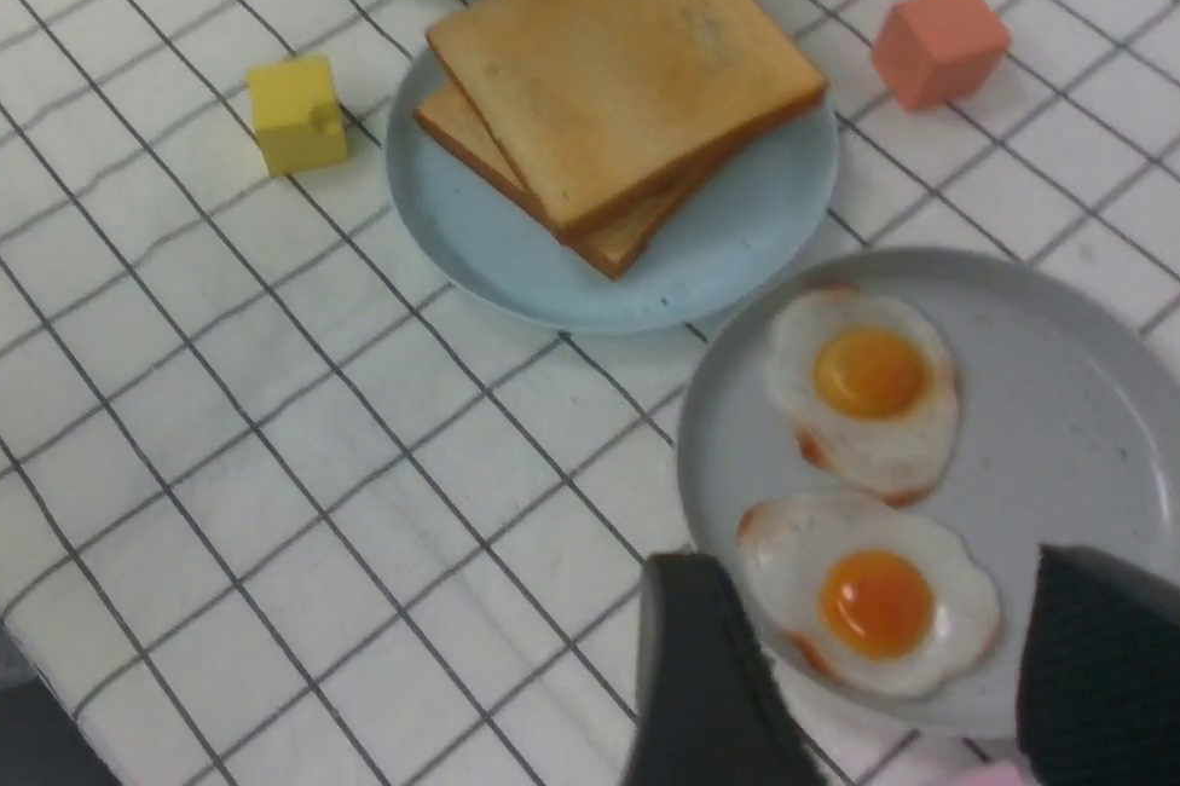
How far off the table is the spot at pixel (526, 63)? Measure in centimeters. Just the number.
4.5

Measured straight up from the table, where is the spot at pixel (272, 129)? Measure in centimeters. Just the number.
3.1

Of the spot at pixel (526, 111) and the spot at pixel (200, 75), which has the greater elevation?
spot at pixel (526, 111)

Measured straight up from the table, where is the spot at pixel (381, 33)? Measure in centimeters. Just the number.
0.0

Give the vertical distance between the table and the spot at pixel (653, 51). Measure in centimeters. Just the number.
5.1

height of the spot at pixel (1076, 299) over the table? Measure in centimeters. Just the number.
1.6

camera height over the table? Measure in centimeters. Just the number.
39.6

